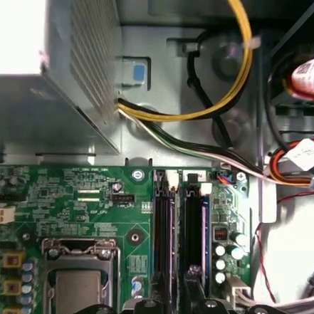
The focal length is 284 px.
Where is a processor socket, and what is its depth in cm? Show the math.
Pixel: (77, 285)
Endpoints: (43, 283), (119, 281)
Apparent size = sqrt((119 - 43)^2 + (283 - 281)^2) = 76 px
True size: about 5.1 cm
Depth = focal length * true size / apparent size = 284 * 5.1 / 76 = 19.1 cm
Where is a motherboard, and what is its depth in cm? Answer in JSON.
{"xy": [67, 206], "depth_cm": 19.6}
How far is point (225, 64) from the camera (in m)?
0.214
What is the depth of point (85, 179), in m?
0.198
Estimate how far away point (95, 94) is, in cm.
11.2
